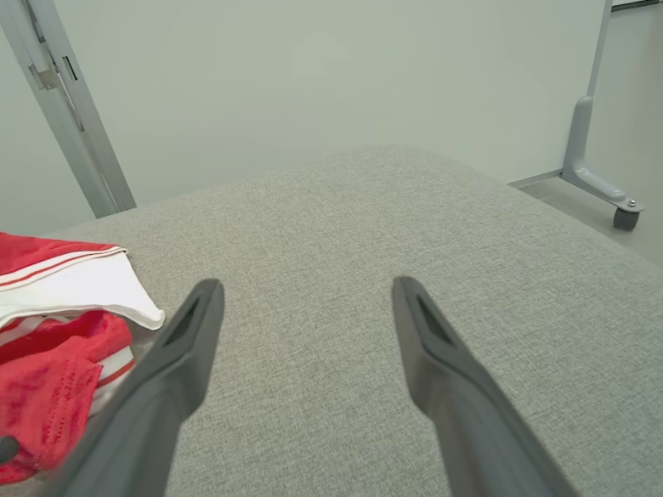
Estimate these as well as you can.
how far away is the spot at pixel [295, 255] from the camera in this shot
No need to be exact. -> about 326 mm
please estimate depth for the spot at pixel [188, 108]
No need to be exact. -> about 690 mm
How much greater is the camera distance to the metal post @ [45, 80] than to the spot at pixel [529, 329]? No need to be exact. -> about 339 mm
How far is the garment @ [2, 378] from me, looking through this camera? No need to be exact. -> about 187 mm
